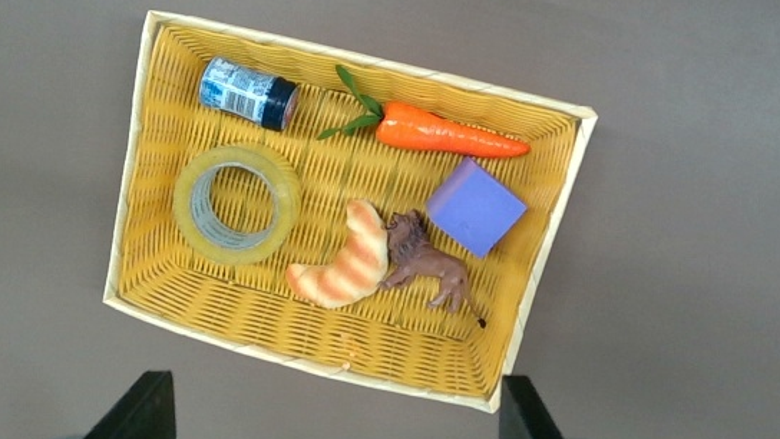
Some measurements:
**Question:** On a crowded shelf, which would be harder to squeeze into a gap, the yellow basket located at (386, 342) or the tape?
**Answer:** the yellow basket

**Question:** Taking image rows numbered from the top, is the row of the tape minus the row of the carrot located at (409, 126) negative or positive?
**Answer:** positive

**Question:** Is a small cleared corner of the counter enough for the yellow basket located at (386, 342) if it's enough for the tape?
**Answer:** no

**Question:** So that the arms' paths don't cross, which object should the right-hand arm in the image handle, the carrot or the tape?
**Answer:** the carrot

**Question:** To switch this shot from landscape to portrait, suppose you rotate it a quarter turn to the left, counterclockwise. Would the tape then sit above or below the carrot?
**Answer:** below

